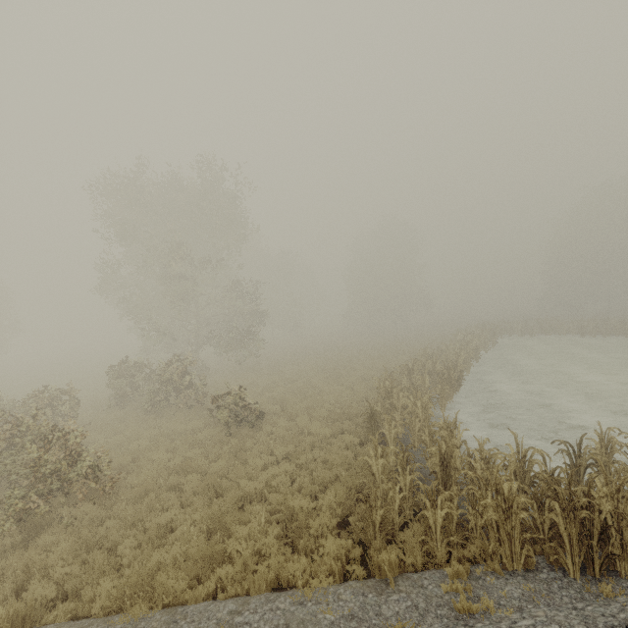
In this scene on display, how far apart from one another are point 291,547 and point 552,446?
939 centimetres

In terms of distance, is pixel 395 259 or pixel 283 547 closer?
pixel 283 547

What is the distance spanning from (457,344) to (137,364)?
74.3 ft

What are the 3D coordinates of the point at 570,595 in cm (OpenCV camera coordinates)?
(396, 434, 484)

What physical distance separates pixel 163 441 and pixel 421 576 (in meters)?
10.2

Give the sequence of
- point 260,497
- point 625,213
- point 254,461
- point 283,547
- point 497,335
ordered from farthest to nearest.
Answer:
point 625,213
point 497,335
point 254,461
point 260,497
point 283,547

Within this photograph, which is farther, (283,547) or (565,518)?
(283,547)

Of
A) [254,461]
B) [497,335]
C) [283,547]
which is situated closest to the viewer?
[283,547]

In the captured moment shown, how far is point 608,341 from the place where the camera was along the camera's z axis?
93.5ft

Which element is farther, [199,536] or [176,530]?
[176,530]

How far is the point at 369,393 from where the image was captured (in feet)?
52.5

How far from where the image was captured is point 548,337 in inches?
1305

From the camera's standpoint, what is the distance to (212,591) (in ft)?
19.0

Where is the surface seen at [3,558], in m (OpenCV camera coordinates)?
(-6.96, 5.49, 7.04)

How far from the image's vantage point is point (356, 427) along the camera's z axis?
1318cm

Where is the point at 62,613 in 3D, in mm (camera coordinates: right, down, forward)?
(-4374, 5210, 5457)

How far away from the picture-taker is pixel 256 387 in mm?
18766

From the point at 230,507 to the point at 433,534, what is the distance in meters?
4.67

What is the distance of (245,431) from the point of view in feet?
40.8

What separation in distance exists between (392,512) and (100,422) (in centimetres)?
1445
